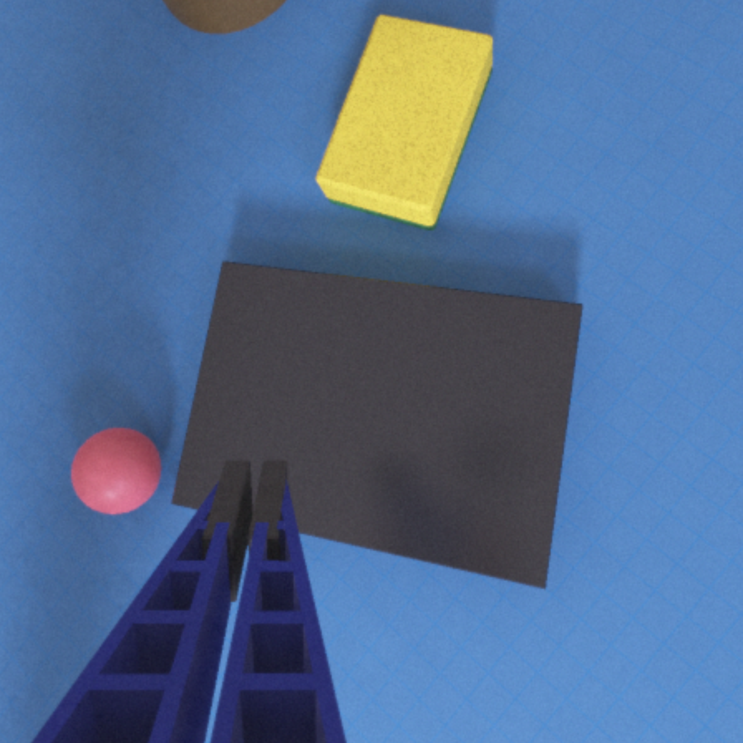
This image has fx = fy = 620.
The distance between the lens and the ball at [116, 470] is 27.3 cm.
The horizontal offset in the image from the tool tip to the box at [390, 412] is 4.4 cm to the right.
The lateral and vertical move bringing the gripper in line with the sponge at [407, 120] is 5.3 cm to the right and 8.3 cm up.
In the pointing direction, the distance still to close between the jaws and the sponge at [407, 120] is 16.4 cm.
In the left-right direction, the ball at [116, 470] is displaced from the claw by 7.7 cm to the left.
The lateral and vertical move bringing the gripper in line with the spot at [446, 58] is 7.1 cm to the right and 10.9 cm up.
